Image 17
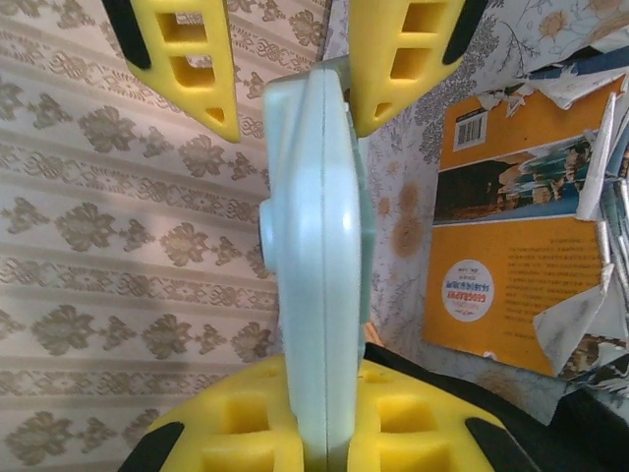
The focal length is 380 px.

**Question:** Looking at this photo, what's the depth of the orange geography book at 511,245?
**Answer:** 11.0 inches.

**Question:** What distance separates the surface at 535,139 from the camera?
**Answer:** 10.9 inches.

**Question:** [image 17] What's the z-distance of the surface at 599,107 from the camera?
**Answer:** 9.2 inches.

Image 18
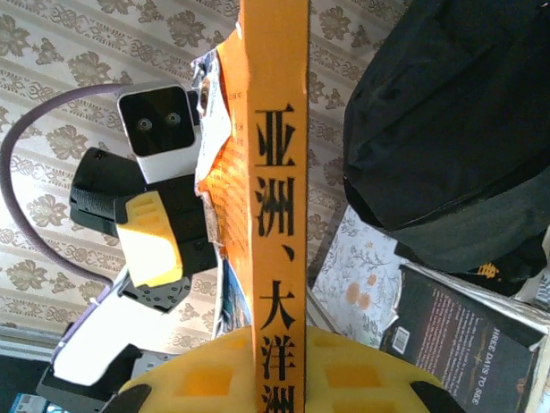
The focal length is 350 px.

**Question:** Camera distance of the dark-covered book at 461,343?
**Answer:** 15.3 inches.

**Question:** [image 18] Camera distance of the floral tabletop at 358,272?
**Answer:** 25.0 inches.

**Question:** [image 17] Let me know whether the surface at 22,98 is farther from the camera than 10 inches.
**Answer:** Yes.

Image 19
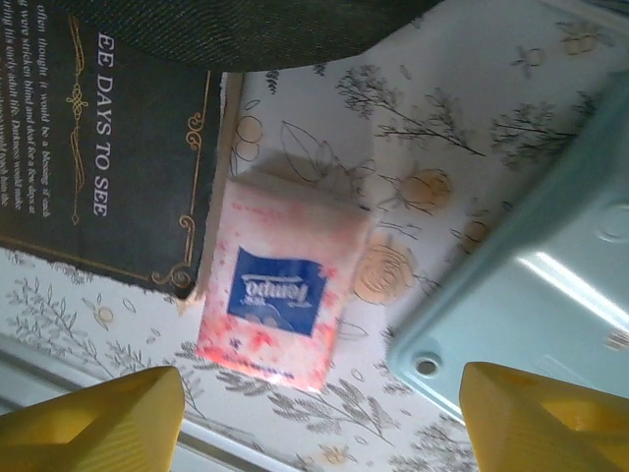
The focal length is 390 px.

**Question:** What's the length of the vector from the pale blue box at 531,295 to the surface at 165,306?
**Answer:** 6.0 inches.

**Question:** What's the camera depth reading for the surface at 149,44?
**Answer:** 5.0 inches.

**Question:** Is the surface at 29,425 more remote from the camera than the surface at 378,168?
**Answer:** No.

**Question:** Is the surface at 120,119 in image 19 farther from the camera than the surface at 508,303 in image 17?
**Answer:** No.

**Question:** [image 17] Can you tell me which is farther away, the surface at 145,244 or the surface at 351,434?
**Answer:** The surface at 145,244.

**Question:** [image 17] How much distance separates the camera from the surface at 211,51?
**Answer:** 3.7 inches.

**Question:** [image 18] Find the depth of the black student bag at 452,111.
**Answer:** 15.7 inches.

